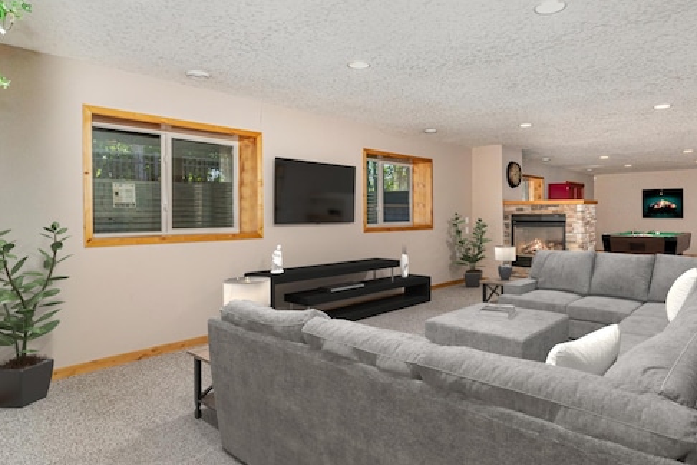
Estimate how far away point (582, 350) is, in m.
1.675
